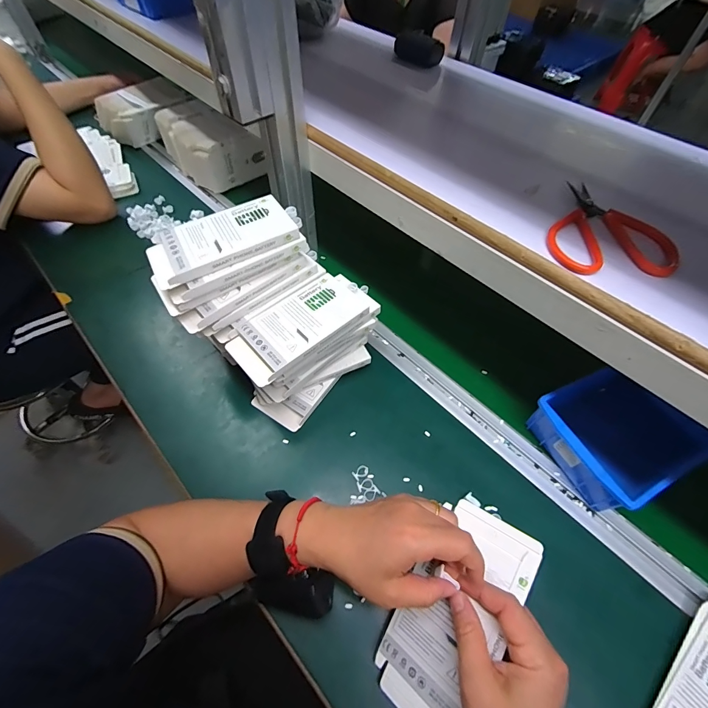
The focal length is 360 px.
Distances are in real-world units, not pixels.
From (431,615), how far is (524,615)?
0.081 metres

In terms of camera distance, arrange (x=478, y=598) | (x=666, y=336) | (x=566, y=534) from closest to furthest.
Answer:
1. (x=666, y=336)
2. (x=478, y=598)
3. (x=566, y=534)

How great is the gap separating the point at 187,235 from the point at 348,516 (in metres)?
0.324

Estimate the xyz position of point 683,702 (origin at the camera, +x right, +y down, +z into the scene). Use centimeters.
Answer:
(28.2, 29.8, 30.6)

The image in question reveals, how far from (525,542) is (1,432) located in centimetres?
150.3

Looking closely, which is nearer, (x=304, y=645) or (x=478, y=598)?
(x=478, y=598)

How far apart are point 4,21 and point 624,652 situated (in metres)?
1.803

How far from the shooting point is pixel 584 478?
41.5 cm

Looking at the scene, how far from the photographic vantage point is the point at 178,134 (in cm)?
66.4

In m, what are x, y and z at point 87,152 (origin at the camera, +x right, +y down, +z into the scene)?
(-0.449, -0.339, 0.603)

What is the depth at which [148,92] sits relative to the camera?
0.770 m

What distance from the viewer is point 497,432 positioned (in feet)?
1.498

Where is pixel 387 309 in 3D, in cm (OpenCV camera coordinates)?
(6.5, -8.6, 70.2)

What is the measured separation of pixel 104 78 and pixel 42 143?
1.459 ft

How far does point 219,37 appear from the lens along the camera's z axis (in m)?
0.310

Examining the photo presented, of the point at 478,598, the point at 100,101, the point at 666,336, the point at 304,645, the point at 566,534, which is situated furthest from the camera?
the point at 100,101

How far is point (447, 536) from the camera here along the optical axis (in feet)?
0.877

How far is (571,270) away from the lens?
11.47 inches

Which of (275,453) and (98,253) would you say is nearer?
(275,453)

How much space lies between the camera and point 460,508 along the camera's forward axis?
1.095ft

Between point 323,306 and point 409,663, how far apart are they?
0.345 m

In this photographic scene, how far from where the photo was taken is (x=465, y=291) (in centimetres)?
67.8

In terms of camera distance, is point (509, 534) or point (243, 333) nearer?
point (509, 534)
